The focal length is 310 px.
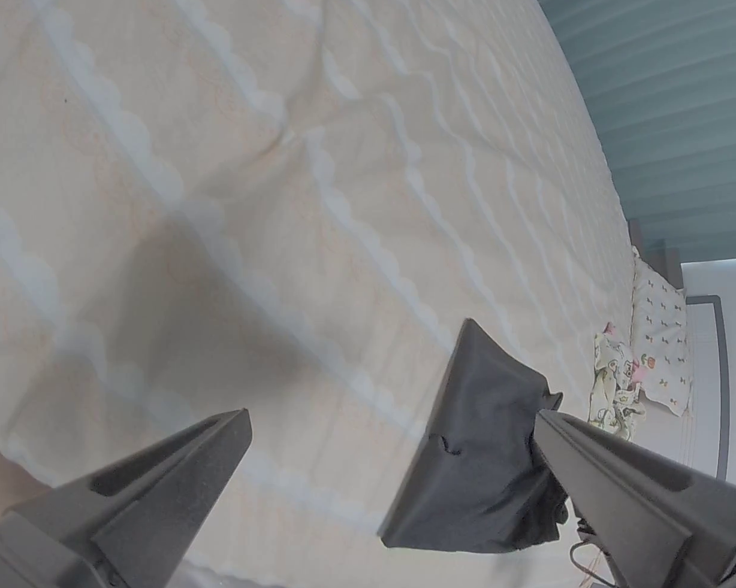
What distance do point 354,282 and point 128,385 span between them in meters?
0.141

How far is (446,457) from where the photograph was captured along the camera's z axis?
0.228 meters

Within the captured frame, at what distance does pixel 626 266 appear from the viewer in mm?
1036

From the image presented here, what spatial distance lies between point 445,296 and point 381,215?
0.303ft

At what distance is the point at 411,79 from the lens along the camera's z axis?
9.55 inches

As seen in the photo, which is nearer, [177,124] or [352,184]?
[177,124]

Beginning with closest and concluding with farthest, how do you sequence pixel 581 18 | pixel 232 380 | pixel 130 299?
pixel 130 299
pixel 232 380
pixel 581 18

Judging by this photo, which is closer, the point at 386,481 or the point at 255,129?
the point at 255,129

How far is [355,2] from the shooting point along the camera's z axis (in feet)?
0.666

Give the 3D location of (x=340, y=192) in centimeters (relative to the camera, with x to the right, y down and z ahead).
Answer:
(-1.9, -6.7, 19.9)

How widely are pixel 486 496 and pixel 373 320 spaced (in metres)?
0.212

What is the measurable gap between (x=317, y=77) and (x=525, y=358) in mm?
376

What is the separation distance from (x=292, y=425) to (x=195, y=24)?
246mm

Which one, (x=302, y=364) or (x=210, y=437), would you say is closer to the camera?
(x=210, y=437)

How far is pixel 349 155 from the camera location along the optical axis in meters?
0.202

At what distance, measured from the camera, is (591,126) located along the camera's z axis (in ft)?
2.914

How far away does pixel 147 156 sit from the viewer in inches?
4.98

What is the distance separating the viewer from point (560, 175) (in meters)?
0.506

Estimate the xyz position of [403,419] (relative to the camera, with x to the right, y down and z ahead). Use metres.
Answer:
(0.026, 0.096, 0.228)

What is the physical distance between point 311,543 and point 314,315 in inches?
6.01

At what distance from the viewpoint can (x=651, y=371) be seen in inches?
36.48

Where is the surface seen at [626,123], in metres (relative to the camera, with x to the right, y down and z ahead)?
(1.220, -0.791, 1.047)

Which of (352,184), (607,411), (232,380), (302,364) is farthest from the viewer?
(607,411)
